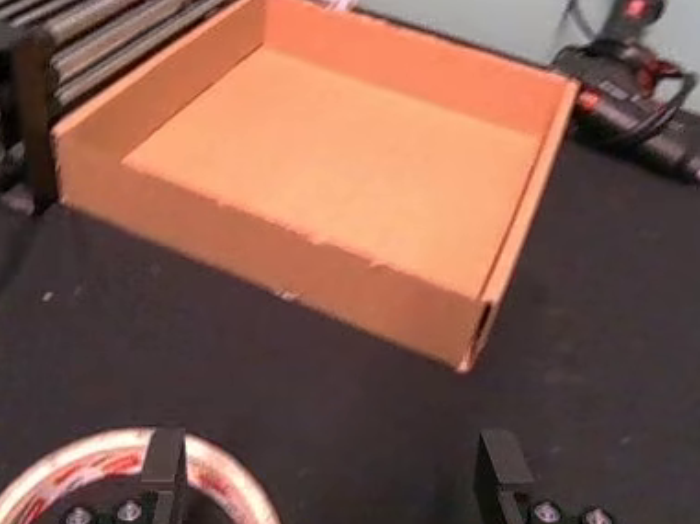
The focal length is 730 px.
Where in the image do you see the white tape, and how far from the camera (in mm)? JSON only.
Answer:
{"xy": [30, 512], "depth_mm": 218}

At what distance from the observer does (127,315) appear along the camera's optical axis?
28.4 centimetres

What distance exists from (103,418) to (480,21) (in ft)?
1.298

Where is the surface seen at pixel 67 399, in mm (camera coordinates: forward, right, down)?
(251, -100, 49)

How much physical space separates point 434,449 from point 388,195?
0.147 meters

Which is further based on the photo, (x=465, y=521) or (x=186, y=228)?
(x=186, y=228)

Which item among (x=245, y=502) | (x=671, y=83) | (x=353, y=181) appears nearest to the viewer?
(x=245, y=502)

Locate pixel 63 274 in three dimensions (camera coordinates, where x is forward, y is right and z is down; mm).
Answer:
(295, -119, 5)

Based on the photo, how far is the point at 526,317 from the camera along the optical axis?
0.316 meters

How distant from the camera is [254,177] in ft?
1.185

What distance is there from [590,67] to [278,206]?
0.675 feet

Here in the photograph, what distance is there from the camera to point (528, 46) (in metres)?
0.515

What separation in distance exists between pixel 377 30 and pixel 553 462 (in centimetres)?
27.7

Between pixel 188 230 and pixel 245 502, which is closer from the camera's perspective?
pixel 245 502

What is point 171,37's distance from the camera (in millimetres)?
388

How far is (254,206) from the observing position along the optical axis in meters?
0.345

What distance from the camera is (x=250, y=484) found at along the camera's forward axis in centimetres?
23.0

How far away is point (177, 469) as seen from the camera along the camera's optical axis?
0.548ft
